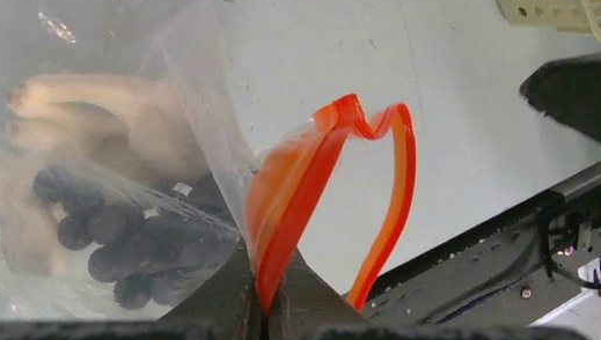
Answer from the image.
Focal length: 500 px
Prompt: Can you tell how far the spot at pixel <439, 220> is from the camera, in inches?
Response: 17.0 inches

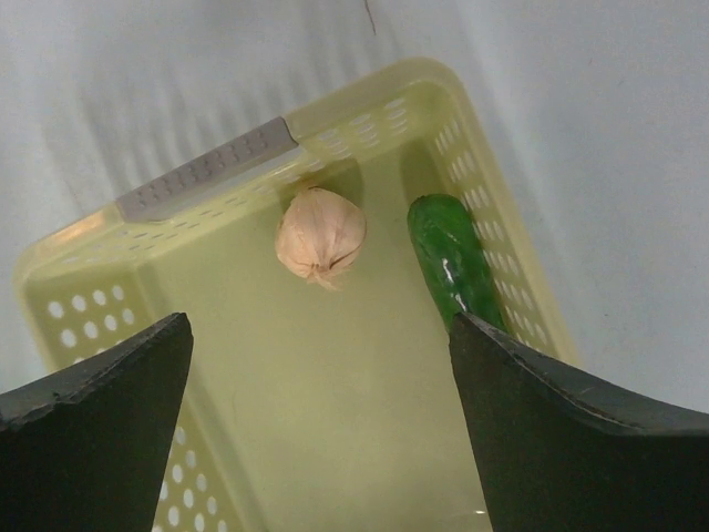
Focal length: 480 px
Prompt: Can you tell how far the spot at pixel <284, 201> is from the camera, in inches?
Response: 10.5 inches

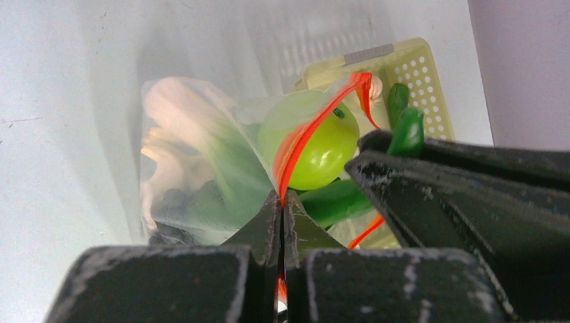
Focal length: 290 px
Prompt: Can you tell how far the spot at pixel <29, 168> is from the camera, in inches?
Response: 12.0 inches

